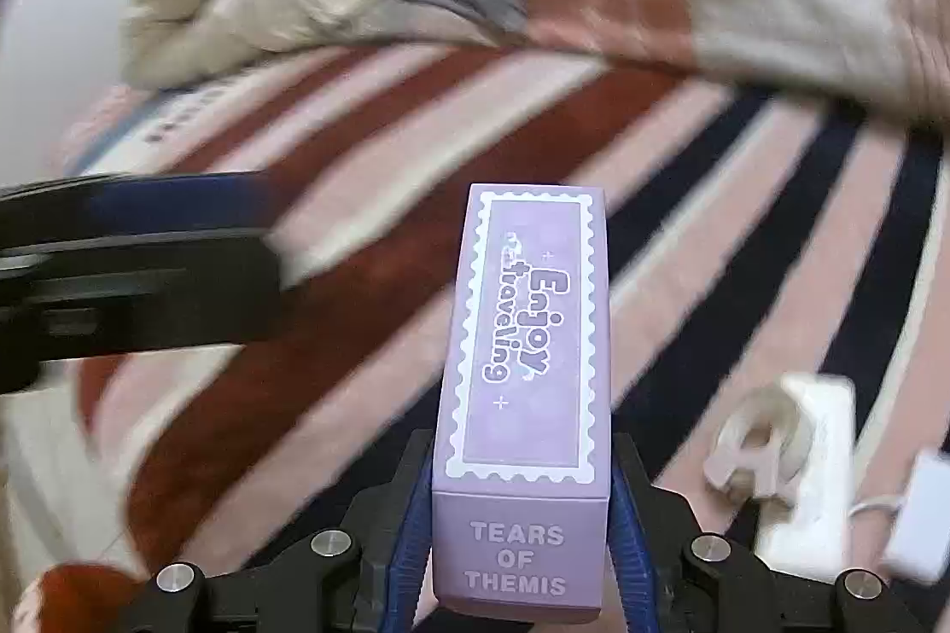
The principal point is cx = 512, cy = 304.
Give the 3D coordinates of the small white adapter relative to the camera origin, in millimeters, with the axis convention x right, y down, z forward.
(160, 78, 143)
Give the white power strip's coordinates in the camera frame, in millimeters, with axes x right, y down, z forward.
(109, 58, 161)
